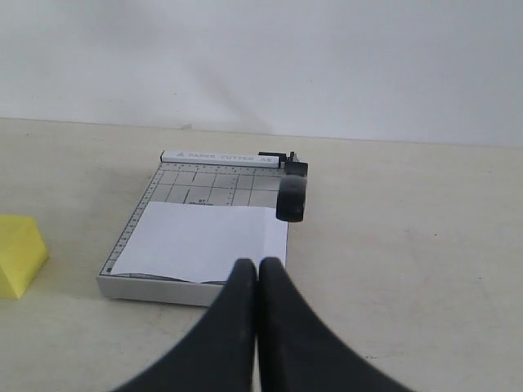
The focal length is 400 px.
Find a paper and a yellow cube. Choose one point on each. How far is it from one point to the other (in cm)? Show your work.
Paper: at (191, 242), depth ≈ 43.6 cm
Yellow cube: at (24, 253), depth ≈ 42.6 cm
Offset across the image ≈ 17.2 cm
Depth offset = 43.6 − 42.6 = 1.0 cm
Distance = √(offset across the image² + depth offset²) = √(17.2² + 1.0²) = 17.2 cm
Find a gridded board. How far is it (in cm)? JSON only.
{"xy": [176, 183], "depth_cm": 52.8}
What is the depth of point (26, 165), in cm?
62.6
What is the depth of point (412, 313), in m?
0.408
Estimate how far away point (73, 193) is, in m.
0.570
